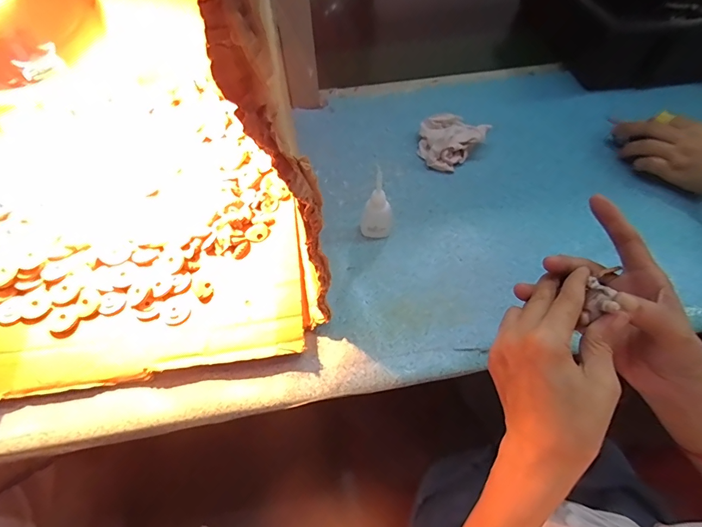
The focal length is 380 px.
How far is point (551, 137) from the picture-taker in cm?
58.8

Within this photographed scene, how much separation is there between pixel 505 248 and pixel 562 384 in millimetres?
226

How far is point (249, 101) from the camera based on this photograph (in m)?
0.152

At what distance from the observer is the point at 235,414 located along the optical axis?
34.0 cm

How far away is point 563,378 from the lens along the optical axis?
0.719 feet

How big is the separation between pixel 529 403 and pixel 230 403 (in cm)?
24.9

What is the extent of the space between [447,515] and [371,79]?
0.994 meters

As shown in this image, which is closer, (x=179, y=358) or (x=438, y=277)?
(x=179, y=358)

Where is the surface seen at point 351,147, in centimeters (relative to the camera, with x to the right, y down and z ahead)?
(0.1, -15.6, 50.3)

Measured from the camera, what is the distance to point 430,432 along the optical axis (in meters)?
0.738

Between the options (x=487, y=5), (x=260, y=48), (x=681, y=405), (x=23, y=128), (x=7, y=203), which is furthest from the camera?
(x=487, y=5)

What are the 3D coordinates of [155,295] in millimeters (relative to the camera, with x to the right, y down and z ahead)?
(-193, 31, 373)

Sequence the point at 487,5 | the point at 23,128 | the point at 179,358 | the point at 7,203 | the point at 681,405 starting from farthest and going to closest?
the point at 487,5, the point at 23,128, the point at 7,203, the point at 179,358, the point at 681,405

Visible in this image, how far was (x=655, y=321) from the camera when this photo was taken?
9.45 inches

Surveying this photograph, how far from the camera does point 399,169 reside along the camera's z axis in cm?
48.1

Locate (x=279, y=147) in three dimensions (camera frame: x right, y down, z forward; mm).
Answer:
(-32, -53, 171)

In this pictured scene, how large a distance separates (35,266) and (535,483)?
1.513ft

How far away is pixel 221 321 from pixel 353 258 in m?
0.151

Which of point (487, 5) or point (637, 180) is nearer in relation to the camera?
point (637, 180)

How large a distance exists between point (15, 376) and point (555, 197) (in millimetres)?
594

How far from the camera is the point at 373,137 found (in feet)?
1.685

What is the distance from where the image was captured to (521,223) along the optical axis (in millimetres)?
444

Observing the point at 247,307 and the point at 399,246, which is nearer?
the point at 247,307
